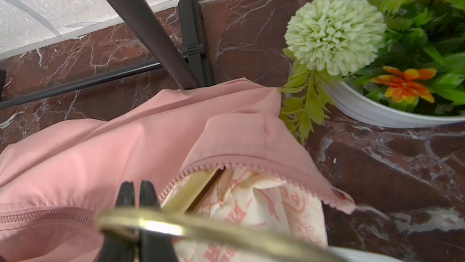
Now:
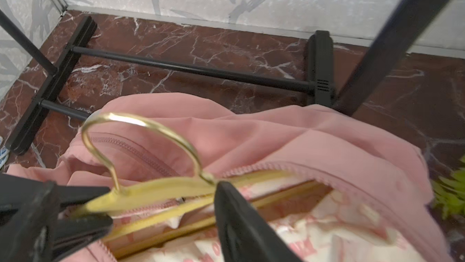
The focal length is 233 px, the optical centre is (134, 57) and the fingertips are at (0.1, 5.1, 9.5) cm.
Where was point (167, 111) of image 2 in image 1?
[34, 156]
